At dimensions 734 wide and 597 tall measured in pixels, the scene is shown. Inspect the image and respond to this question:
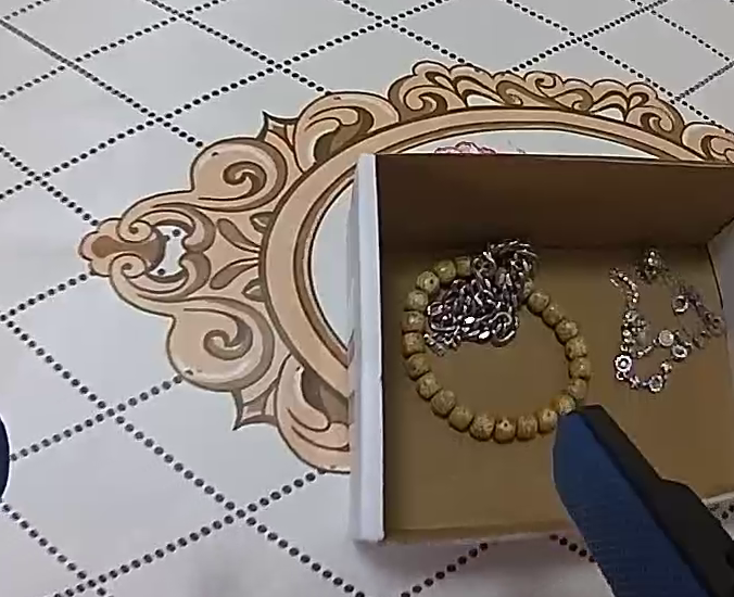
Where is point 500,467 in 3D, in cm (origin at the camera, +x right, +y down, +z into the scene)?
(5.2, 6.6, 25.1)

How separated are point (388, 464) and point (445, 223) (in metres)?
0.094

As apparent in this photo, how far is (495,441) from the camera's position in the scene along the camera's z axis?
9.99 inches

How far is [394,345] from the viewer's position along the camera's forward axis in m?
0.263

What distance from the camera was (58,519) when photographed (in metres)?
0.227

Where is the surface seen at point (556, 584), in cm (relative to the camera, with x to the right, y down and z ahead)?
(7.6, 11.3, 23.8)

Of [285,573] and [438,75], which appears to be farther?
[438,75]

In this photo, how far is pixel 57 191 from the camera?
27.4cm

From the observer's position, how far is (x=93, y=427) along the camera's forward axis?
0.791 feet

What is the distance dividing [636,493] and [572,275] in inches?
7.82

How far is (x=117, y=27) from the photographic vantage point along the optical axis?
310 mm

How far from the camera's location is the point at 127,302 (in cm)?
26.0

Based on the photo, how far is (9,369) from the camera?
0.802ft

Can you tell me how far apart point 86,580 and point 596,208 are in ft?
0.794

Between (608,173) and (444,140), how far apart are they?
0.095 m

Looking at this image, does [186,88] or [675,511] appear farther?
[186,88]

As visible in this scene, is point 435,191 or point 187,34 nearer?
point 435,191

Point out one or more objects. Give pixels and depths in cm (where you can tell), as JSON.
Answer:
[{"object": "patterned table", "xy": [164, 87], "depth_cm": 29.9}, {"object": "wooden bead bracelet", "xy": [488, 421]}, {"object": "thin silver chain", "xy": [663, 326]}, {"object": "steel chain", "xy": [479, 304]}]
